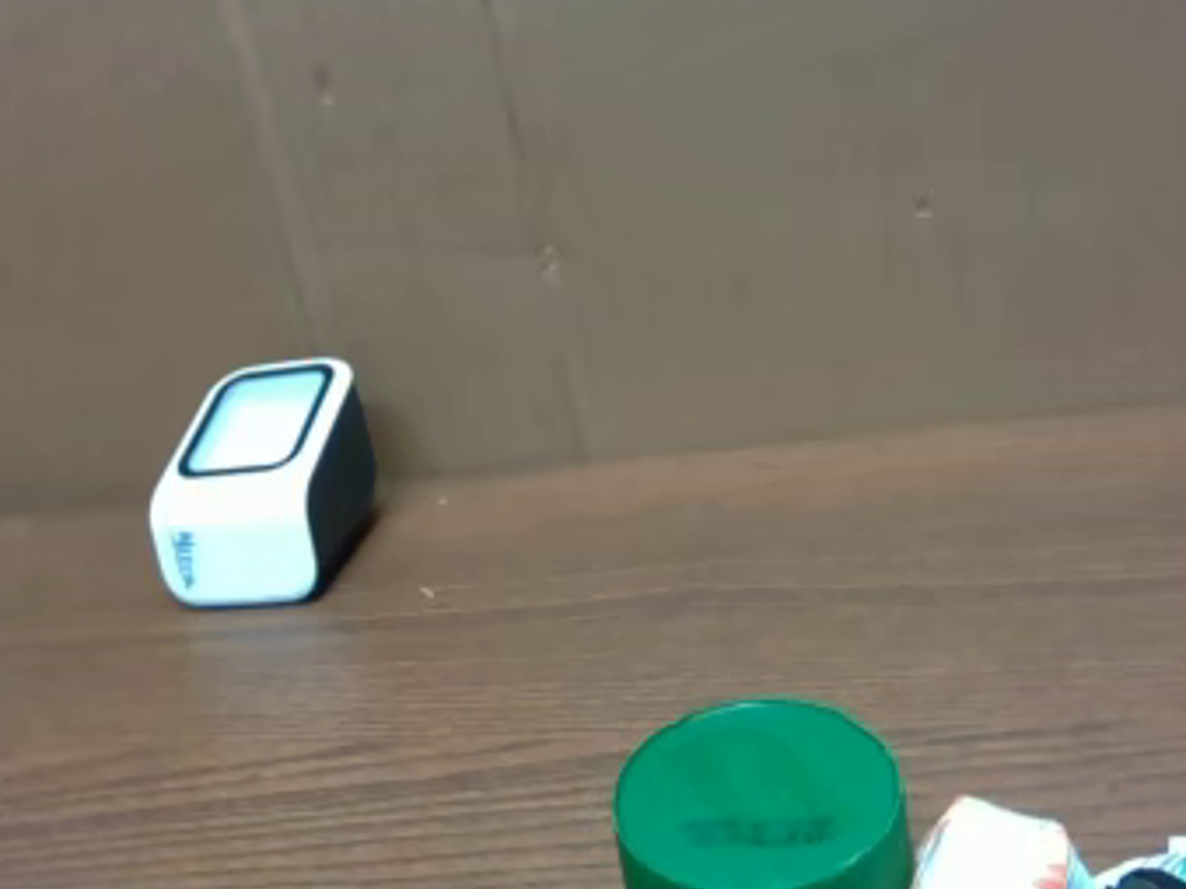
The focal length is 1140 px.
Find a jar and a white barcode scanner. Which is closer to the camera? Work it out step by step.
Jar: at (760, 789), depth ≈ 25.4 cm
White barcode scanner: at (264, 498), depth ≈ 55.4 cm
Compare the depths: 25.4 < 55.4
Closer to the camera: jar
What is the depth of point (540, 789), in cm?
40.0
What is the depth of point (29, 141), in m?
0.660
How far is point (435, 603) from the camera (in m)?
0.540
